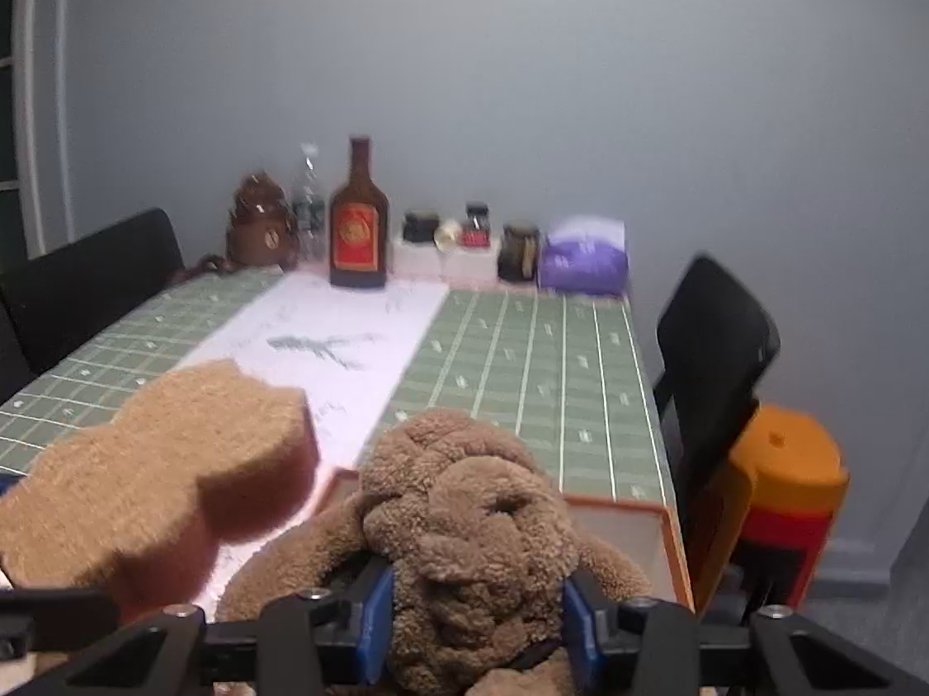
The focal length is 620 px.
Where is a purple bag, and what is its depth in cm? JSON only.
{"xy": [586, 253], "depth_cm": 101.6}
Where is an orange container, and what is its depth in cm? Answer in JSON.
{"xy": [787, 506], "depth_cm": 93.1}
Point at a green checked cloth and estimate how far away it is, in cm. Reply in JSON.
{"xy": [532, 364], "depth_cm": 80.1}
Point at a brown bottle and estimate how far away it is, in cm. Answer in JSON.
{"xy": [356, 214], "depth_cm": 93.9}
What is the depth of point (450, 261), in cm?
104.9
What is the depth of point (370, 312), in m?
0.915
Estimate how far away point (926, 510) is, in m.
1.758
